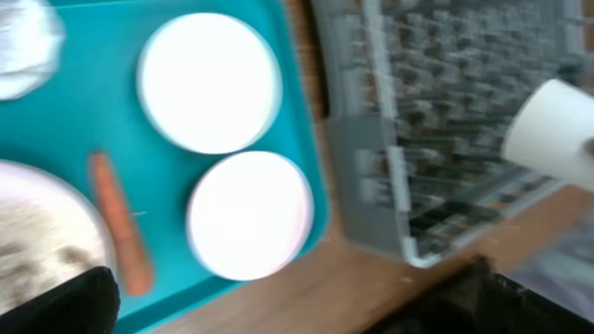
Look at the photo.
I need to move sideways to line up with the small orange carrot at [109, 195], and the move is 0.157 m left.
The left/right gap between the gripper fingers and the teal rectangular plastic tray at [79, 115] measures 0.183 m left.
Relative to the gripper, the large round white plate at [208, 74] is on the left.
The approach depth from the fingertips to the large round white plate at [208, 74] is about 0.257 m.
The approach-axis offset between the TCP and the small orange carrot is 0.194 m.
